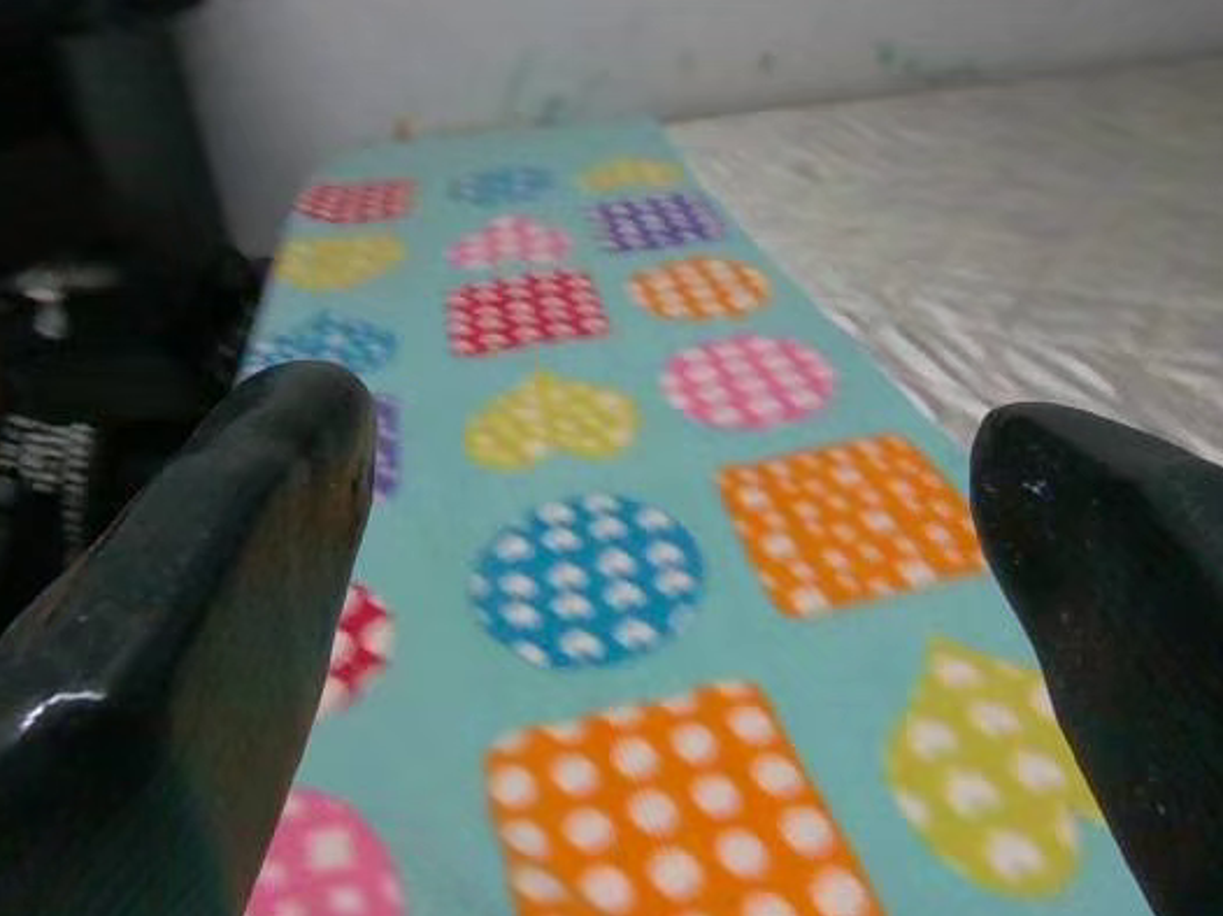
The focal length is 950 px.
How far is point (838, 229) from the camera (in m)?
0.964
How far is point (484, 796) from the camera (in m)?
0.416
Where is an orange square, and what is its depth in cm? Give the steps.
Pixel: (673, 814)
Edges: (491, 805), (824, 805)
Apparent size = 824 - 491 = 333 px
Real size ~ 14.2 cm
Distance from the camera = focal length * real size / apparent size = 950 * 14.2 / 333 = 40.5 cm
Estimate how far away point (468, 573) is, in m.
0.549
